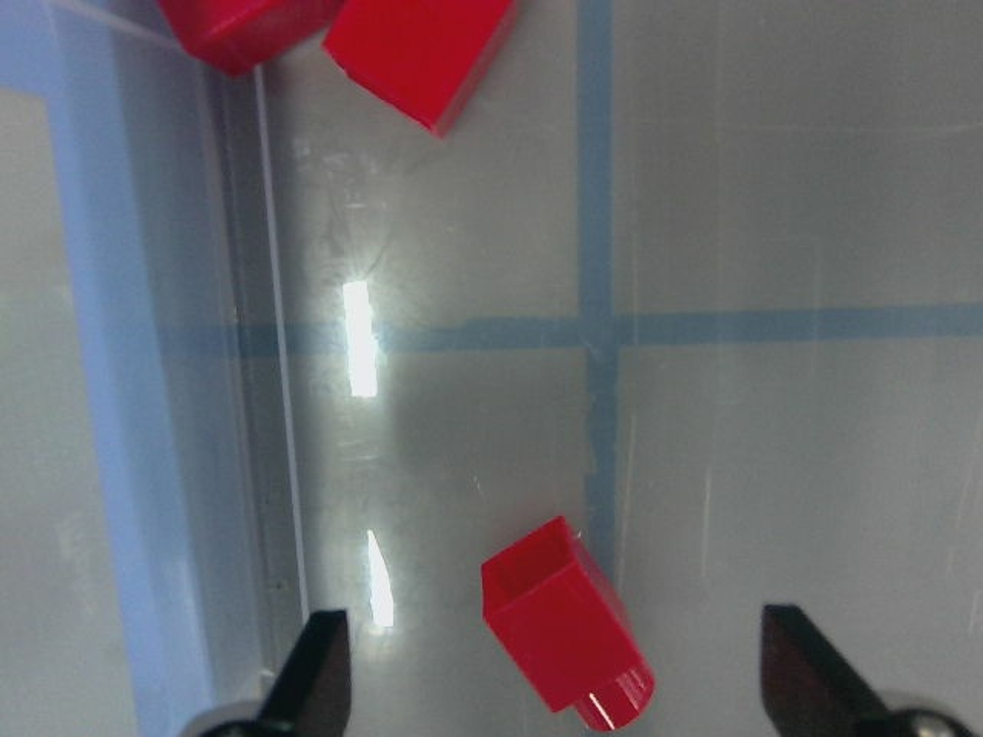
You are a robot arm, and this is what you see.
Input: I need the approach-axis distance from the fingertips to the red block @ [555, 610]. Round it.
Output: 3 centimeters.
